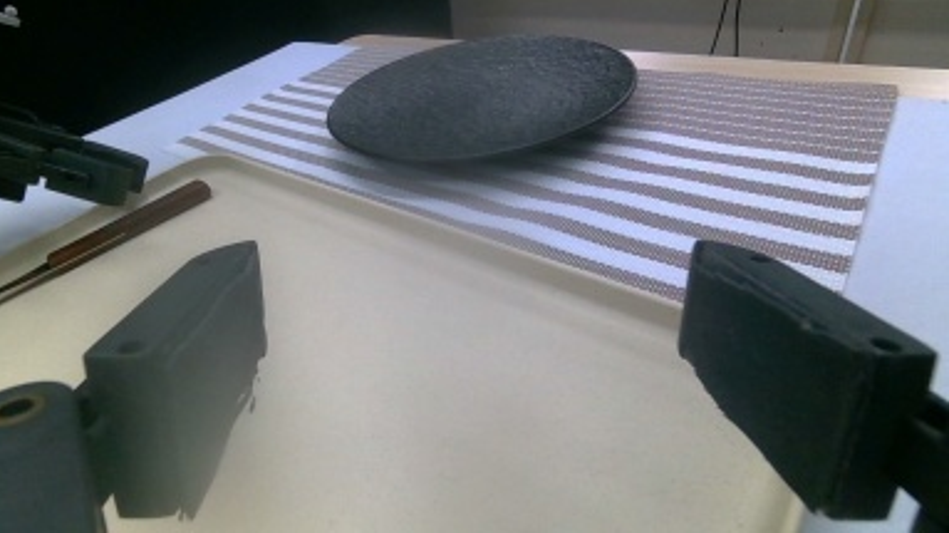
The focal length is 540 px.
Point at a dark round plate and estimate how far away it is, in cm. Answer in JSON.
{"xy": [476, 100], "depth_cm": 38.6}
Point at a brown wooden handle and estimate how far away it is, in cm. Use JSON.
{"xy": [192, 192], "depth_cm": 33.7}
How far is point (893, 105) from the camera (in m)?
0.295
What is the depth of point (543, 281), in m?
0.221
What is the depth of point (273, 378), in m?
0.211
